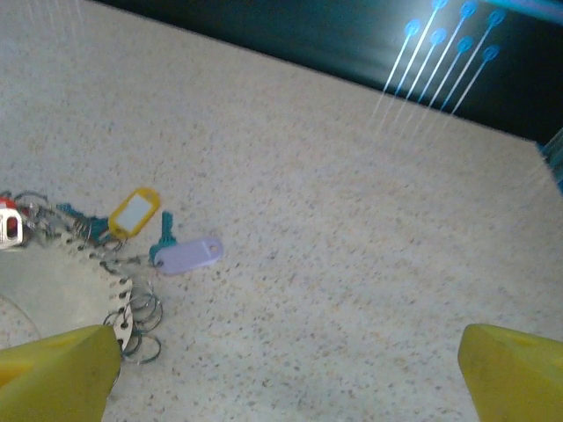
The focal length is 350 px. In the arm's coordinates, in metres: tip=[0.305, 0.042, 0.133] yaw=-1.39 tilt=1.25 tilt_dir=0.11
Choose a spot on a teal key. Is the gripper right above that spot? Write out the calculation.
Teal key: pixel (164, 230)
Where the gripper would land: below the image
Offset right in the image ≈ -0.068 m
Offset up in the image ≈ 0.132 m
Image right, in the arm's axes = (cos(yaw), sin(yaw)) = (cos(-1.39), sin(-1.39)) = (0.180, -0.984)
Image up, in the arm's axes = (-sin(yaw), cos(yaw)) = (0.984, 0.180)
Move = offset right × image right + offset up × image up = -0.068 × (0.180, -0.984) + 0.132 × (0.984, 0.180) = (0.118, 0.091) m
Goal = tip + move = (0.305, 0.042) + (0.118, 0.091) = (0.423, 0.133) m
Distance to move = √(0.118² + 0.091²) = 0.149 m
Lined up (within 0.02 m)? 0.149 ≥ 0.02, so no
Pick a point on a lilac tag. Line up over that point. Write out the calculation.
Lilac tag: pixel (189, 255)
Where the gripper would land: below the image
Offset right in the image ≈ -0.046 m
Offset up in the image ≈ 0.112 m
Image right, in the arm's axes = (cos(yaw), sin(yaw)) = (cos(-1.39), sin(-1.39)) = (0.180, -0.984)
Image up, in the arm's axes = (-sin(yaw), cos(yaw)) = (0.984, 0.180)
Move = offset right × image right + offset up × image up = -0.046 × (0.180, -0.984) + 0.112 × (0.984, 0.180) = (0.102, 0.065) m
Goal = tip + move = (0.305, 0.042) + (0.102, 0.065) = (0.407, 0.107) m
Distance to move = √(0.102² + 0.065²) = 0.121 m
Lined up already (within 0.02 m)? 0.121 ≥ 0.02, so no
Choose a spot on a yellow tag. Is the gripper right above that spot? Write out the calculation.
Yellow tag: pixel (134, 211)
Where the gripper would land: below the image
Offset right in the image ≈ -0.093 m
Offset up in the image ≈ 0.143 m
Image right, in the arm's axes = (cos(yaw), sin(yaw)) = (cos(-1.39), sin(-1.39)) = (0.180, -0.984)
Image up, in the arm's axes = (-sin(yaw), cos(yaw)) = (0.984, 0.180)
Move = offset right × image right + offset up × image up = -0.093 × (0.180, -0.984) + 0.143 × (0.984, 0.180) = (0.124, 0.117) m
Goal = tip + move = (0.305, 0.042) + (0.124, 0.117) = (0.429, 0.159) m
Distance to move = √(0.124² + 0.117²) = 0.170 m
Lined up (within 0.02 m)? 0.170 ≥ 0.02, so no
